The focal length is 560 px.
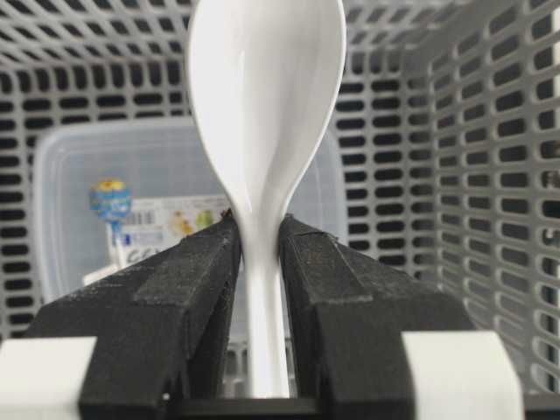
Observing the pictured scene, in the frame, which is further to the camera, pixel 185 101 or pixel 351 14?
pixel 185 101

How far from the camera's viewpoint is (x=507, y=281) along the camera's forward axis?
1.222 feet

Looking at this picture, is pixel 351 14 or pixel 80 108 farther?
pixel 80 108

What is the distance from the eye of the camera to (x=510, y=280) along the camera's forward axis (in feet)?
1.21

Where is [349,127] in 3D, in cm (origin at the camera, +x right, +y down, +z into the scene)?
(6.7, -6.6, 46.8)

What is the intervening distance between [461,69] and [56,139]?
28.8cm

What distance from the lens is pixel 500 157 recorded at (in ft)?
1.21

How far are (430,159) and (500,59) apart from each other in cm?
12.2

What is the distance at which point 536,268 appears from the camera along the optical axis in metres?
0.34

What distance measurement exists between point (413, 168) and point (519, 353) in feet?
0.58

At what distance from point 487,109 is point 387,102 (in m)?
0.11

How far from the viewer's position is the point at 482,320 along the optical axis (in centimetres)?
39.8

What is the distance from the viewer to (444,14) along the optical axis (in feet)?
1.24

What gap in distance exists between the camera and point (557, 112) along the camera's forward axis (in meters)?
0.32

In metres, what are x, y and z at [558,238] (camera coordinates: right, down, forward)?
(0.171, 0.019, 0.327)

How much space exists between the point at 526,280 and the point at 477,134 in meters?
0.11

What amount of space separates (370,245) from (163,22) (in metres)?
0.24

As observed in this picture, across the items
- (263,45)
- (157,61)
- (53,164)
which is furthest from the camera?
(157,61)

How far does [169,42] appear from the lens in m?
0.41

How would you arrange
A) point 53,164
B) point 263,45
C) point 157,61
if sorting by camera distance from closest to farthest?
point 263,45, point 53,164, point 157,61

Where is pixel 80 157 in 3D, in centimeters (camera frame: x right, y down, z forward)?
(-12.8, -3.4, 37.9)

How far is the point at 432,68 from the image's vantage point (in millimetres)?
441
